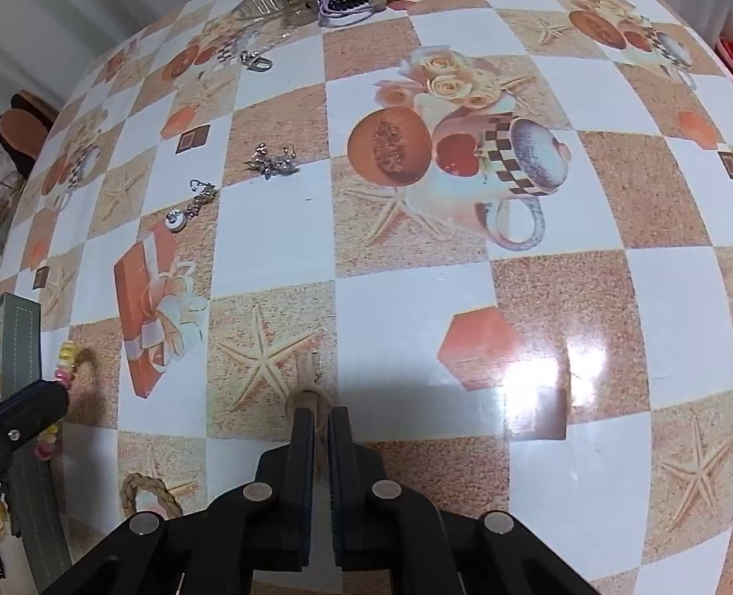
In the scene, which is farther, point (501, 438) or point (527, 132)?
point (527, 132)

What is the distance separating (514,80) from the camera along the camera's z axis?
16.8cm

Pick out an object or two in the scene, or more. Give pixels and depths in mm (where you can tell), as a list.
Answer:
- small beige bow clip (307,392): 142 mm
- braided ring (149,496)

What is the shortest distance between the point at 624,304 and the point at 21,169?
0.99 meters

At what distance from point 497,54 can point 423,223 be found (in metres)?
0.13

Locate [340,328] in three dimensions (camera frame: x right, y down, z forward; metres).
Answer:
(-0.011, 0.012, 0.147)

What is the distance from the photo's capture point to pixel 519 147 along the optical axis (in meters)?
0.15

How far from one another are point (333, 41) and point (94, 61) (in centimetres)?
46.9

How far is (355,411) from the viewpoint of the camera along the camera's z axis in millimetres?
136

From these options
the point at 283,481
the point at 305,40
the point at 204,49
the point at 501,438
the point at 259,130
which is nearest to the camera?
the point at 283,481

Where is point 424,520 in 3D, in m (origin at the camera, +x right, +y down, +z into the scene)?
(0.013, 0.043, 0.062)

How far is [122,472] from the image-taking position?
148mm

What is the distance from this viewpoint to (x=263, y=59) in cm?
22.3

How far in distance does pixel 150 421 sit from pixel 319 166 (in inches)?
6.14

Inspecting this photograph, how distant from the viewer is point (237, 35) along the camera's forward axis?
0.823ft

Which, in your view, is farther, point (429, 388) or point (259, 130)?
point (259, 130)

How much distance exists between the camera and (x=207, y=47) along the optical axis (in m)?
0.26

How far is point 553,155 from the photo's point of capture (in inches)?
5.89
